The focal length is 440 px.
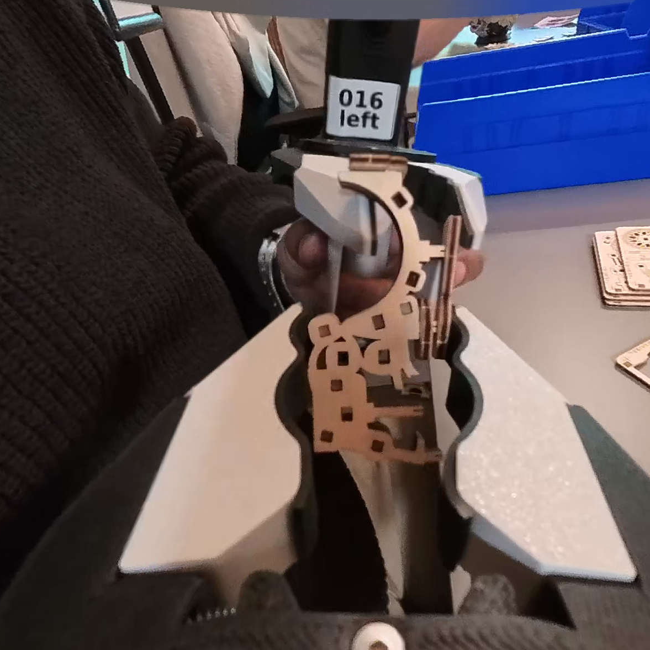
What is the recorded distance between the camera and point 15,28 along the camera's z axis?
0.568ft

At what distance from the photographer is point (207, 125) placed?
1.033 meters

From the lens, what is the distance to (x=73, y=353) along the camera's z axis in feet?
0.496

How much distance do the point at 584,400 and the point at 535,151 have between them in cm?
29.2

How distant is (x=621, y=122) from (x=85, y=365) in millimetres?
477

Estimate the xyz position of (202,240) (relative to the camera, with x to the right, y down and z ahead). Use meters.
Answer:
(-0.082, -0.058, 0.329)

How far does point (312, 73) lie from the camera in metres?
1.101

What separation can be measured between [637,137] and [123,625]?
524 millimetres

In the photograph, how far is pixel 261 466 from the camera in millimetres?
78

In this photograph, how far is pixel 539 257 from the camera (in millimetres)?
367

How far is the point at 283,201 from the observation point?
0.325m

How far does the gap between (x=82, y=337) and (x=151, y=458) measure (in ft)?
0.290

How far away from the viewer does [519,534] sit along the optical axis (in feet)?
0.204

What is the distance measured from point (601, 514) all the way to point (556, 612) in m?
0.017

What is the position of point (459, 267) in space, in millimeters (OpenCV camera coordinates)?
(69, -29, 217)

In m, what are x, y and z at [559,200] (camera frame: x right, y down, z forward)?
(0.244, -0.127, 0.435)

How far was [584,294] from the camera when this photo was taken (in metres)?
0.317

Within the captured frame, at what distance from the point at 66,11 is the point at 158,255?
0.332ft
